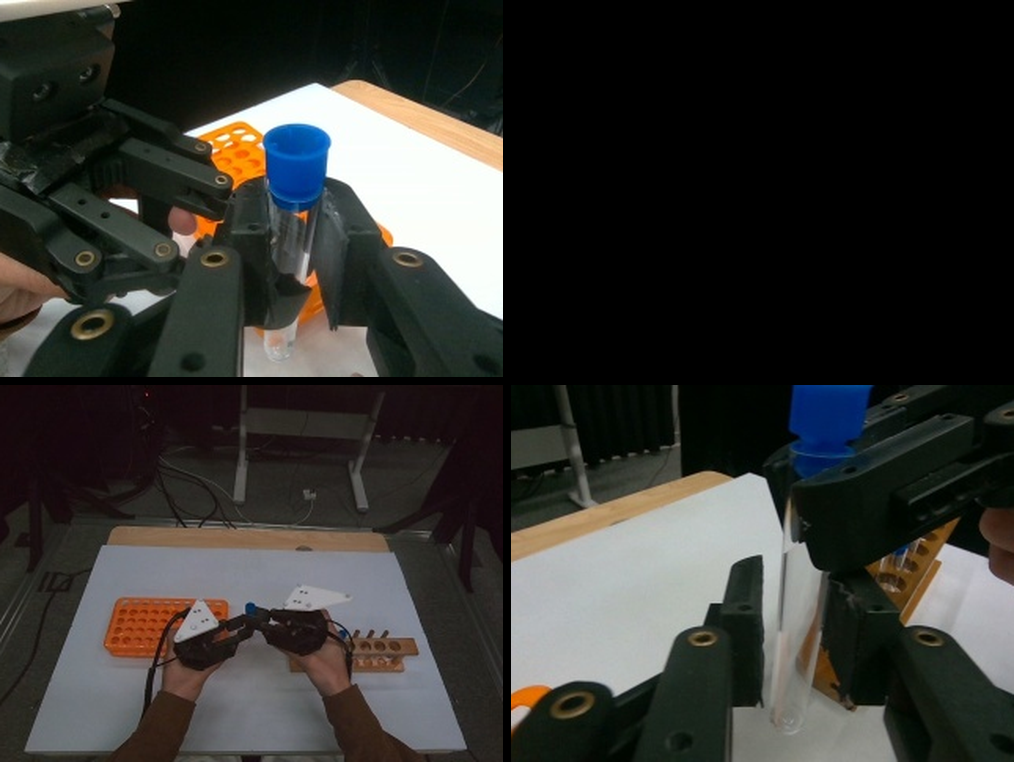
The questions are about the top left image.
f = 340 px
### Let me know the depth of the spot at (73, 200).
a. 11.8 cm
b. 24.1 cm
a

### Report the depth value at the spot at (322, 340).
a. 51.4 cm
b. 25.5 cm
b

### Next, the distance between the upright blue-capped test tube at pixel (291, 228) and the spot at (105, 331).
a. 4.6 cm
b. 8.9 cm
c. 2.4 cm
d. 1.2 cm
a

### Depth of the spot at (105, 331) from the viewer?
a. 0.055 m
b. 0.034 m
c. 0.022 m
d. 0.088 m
a

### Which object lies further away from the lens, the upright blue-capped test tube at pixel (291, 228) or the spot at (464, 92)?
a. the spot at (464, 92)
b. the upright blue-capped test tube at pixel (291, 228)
a

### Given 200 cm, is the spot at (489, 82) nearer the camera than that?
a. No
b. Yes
b

